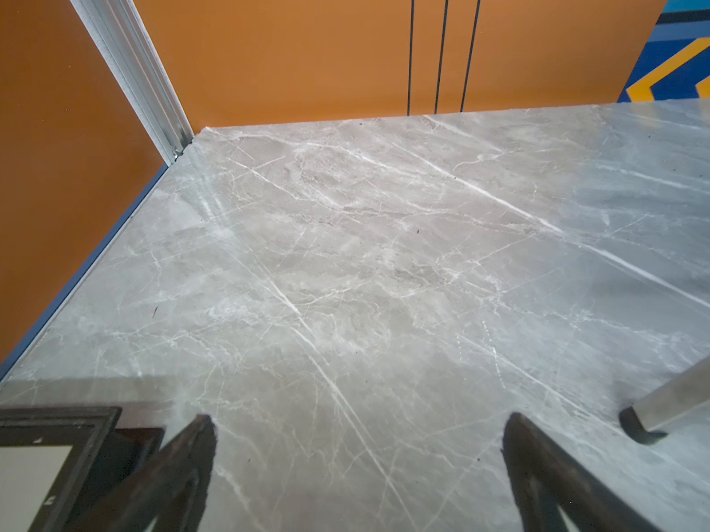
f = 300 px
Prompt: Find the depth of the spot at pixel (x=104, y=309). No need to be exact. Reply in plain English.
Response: The spot at pixel (x=104, y=309) sits about 23 centimeters away.

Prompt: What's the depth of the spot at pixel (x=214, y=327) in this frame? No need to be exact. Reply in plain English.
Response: Depth: 21 centimeters.

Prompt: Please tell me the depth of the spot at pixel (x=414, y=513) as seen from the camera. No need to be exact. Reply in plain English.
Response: That's 14 centimeters.

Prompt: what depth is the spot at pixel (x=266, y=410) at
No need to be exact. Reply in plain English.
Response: Approximately 17 centimeters.

